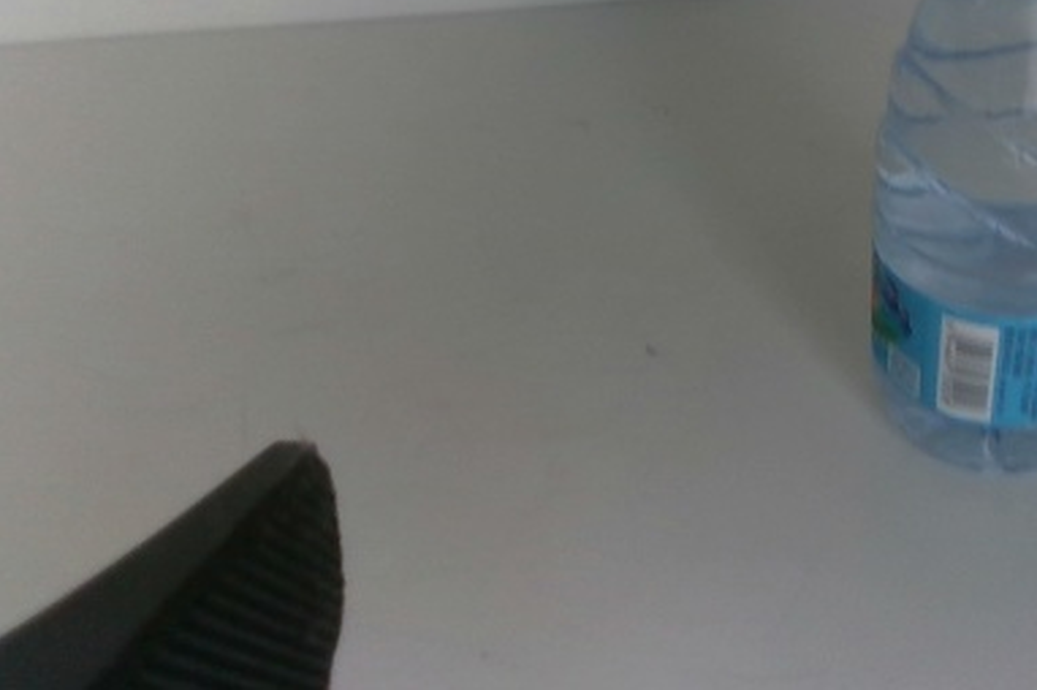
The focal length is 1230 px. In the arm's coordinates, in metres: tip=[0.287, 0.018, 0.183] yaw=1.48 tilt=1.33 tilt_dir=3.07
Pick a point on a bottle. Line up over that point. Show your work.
Bottle: at (1011, 142)
Where the gripper would land: below the picture
Gap right in the picture ≈ 0.071 m
Gap up in the picture ≈ 0.158 m
Picture right, in the arm's axes = (cos(yaw), sin(yaw)) = (cos(1.48), sin(1.48)) = (0.091, 0.996)
Picture up, in the arm's axes = (-sin(yaw), cos(yaw)) = (-0.996, 0.091)
Move = gap right · picture right + gap up · picture up = 0.071 · (0.091, 0.996) + 0.158 · (-0.996, 0.091) = (-0.151, 0.085) m
Goal = tip + move = (0.287, 0.018) + (-0.151, 0.085) = (0.136, 0.103) m
Length of the move = √((-0.151)² + 0.085²) = 0.173 m
Lined up already (within 0.02 m)? 0.173 ≥ 0.02, so no
